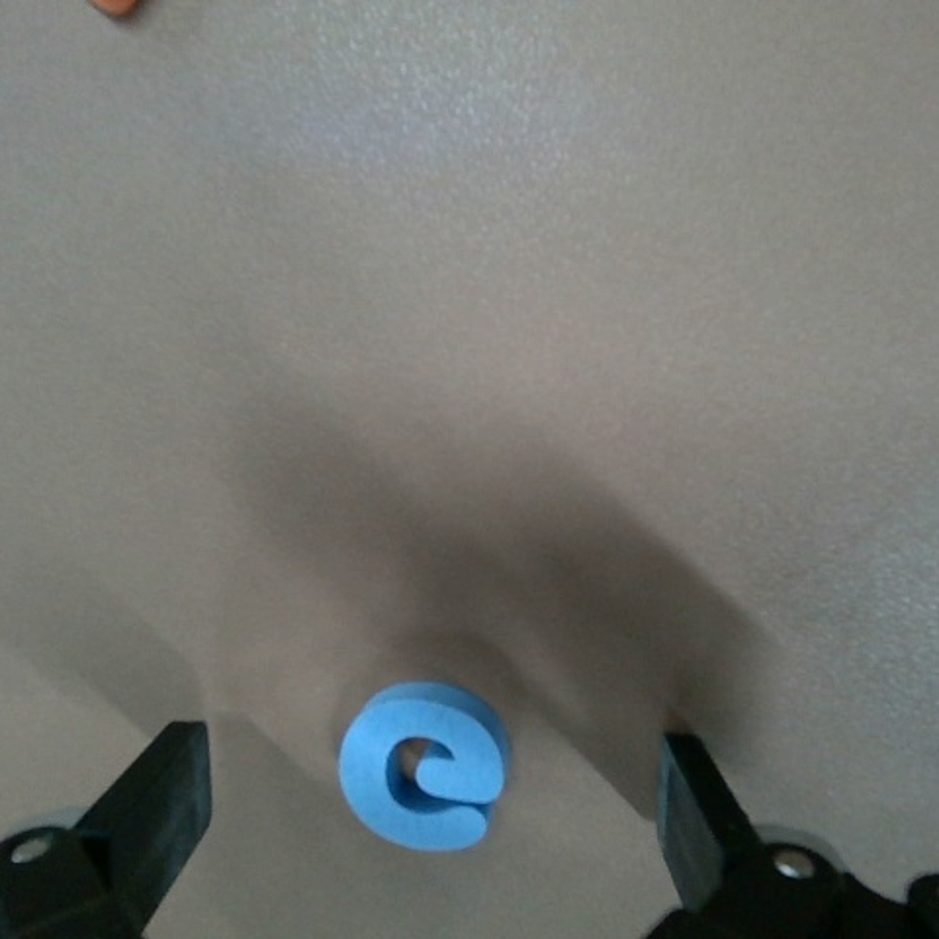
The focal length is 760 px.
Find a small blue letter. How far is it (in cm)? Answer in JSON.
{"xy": [433, 812], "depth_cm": 14.5}
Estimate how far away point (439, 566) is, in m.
0.141
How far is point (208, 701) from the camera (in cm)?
15.4
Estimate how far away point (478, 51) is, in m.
0.122
